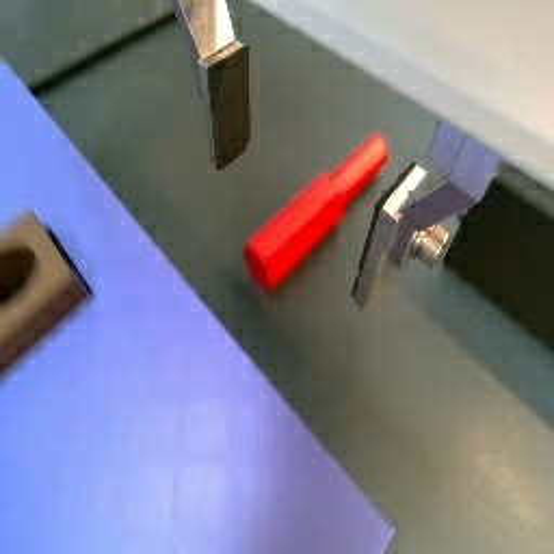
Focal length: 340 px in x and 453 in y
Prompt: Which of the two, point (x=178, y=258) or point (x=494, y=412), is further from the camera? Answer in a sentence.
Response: Of point (x=178, y=258) and point (x=494, y=412), the more distant from the viewpoint is point (x=178, y=258).

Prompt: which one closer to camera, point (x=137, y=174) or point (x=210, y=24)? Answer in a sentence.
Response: Between point (x=137, y=174) and point (x=210, y=24), the one closer to the camera is point (x=210, y=24).

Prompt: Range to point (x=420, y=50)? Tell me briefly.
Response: Along the camera's viewing axis, point (x=420, y=50) is 2.5 inches out.

